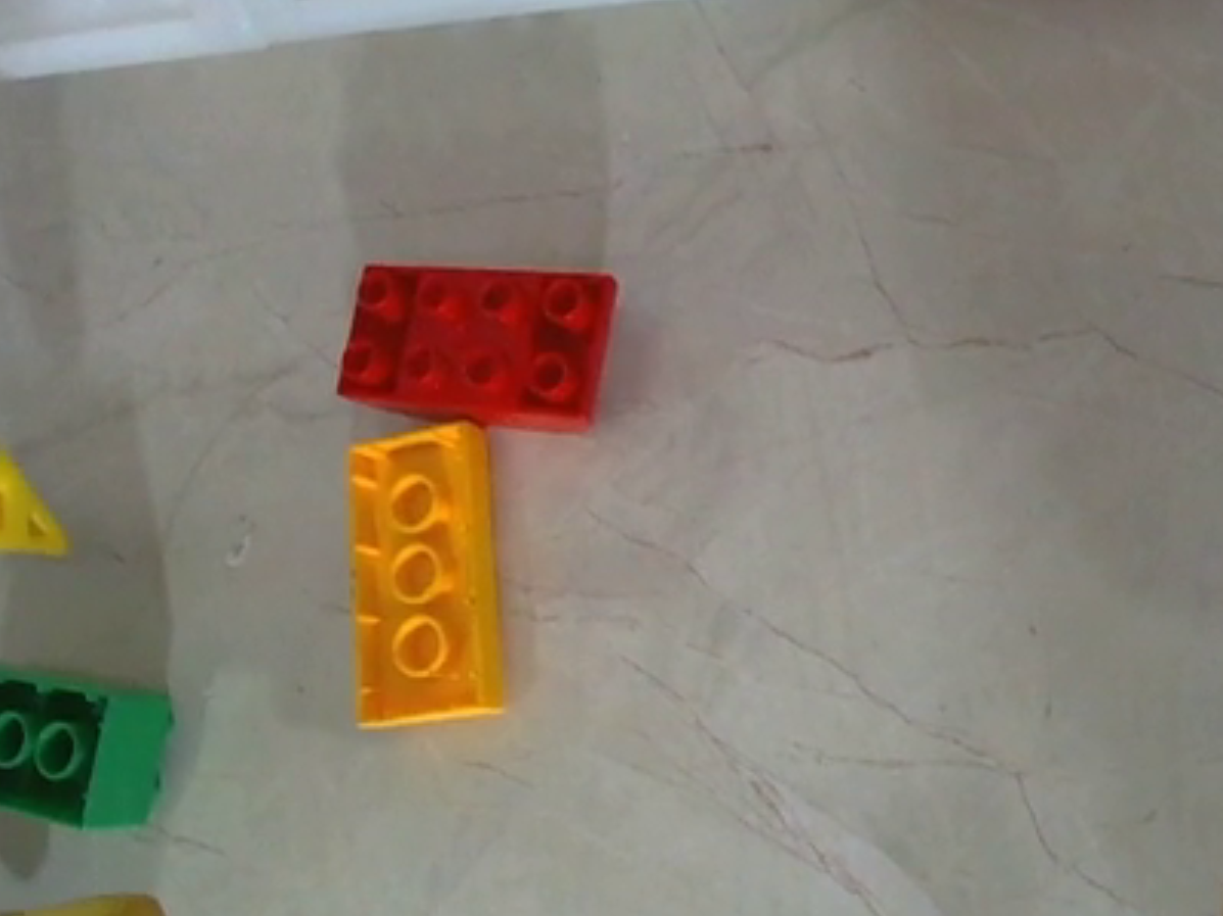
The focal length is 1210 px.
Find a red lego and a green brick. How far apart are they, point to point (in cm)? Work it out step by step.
Red lego: at (498, 347), depth ≈ 26.0 cm
Green brick: at (56, 745), depth ≈ 28.4 cm
Difference across the image ≈ 14.2 cm
Depth difference = 28.4 − 26.0 = 2.4 cm
Total distance = √(difference across the image² + depth difference²) = √(14.2² + 2.4²) = 14.4 cm
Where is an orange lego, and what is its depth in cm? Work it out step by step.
Position in the image: (424, 537)
Opposite edges: (420, 434), (430, 719)
Size in the image = √((430 − 420)² + (719 − 434)²) = 285 px
Physical size ≈ 6.4 cm
Distance = focal length × physical size ÷ size in the image = 1210 × 6.4 ÷ 285 = 27.2 cm
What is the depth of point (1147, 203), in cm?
23.5
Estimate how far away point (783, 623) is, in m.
0.24
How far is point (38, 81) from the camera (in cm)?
36.0
